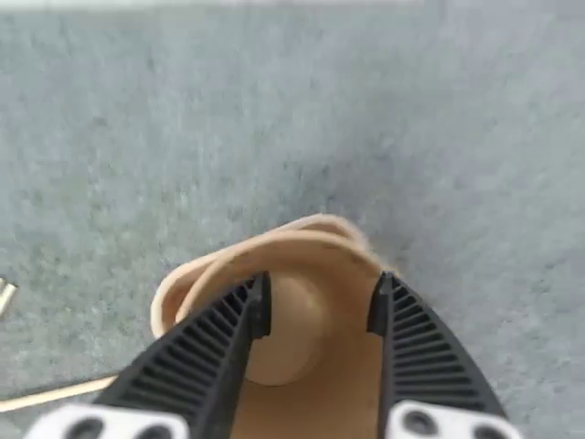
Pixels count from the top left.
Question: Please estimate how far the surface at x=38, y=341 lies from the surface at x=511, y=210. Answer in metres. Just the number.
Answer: 0.354

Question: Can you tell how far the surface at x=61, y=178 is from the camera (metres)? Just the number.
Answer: 0.289

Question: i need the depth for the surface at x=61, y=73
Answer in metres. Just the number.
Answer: 0.305

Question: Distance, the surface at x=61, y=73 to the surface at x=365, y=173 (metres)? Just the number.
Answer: 0.238

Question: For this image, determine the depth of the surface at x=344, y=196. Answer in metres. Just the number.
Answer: 0.315

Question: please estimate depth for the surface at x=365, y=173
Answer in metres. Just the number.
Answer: 0.322

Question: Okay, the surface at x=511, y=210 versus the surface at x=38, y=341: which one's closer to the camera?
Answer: surface at x=38, y=341

